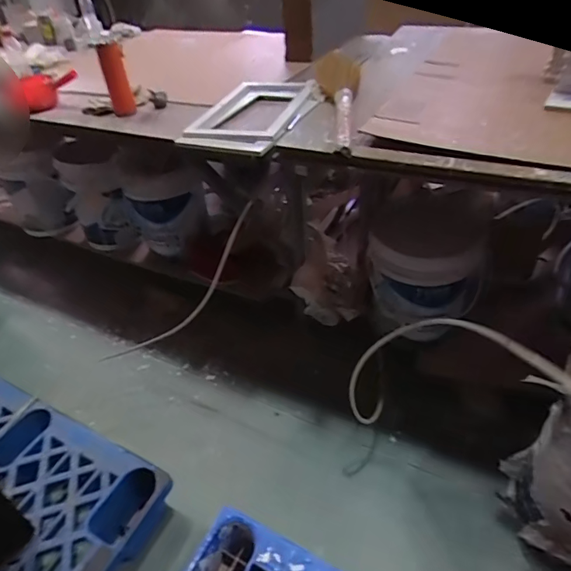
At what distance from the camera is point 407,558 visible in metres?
1.07

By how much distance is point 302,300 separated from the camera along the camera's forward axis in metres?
1.53

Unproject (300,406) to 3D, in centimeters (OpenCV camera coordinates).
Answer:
(5.1, 39.8, 142.1)

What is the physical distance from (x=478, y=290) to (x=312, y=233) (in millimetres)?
538

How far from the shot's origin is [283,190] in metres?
1.31

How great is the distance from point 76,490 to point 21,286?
156.0 cm

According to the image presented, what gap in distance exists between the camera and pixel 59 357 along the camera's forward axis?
67.52 inches

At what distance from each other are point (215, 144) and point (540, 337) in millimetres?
1115

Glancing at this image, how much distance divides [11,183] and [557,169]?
1847 mm

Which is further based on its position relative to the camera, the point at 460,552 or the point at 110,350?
the point at 110,350

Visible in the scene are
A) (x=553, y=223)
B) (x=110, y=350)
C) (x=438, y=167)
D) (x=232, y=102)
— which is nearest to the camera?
(x=438, y=167)

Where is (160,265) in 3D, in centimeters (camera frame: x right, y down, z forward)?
(-49.6, -8.0, 170.1)

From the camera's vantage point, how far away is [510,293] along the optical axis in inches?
50.91

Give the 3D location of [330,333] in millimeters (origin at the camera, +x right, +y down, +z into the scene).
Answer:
(167, 175, 1584)

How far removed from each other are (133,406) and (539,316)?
1326 millimetres

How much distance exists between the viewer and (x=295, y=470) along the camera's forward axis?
49.79 inches

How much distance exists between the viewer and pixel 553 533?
0.94 metres

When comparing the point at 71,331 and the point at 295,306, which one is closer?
the point at 295,306

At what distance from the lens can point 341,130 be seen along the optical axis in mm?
1009

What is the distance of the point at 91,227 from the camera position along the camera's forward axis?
1.73 m

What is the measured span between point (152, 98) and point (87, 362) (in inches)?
40.06

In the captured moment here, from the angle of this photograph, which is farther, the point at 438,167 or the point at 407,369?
the point at 407,369

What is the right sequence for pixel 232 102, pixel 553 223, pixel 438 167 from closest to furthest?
pixel 438 167 → pixel 232 102 → pixel 553 223
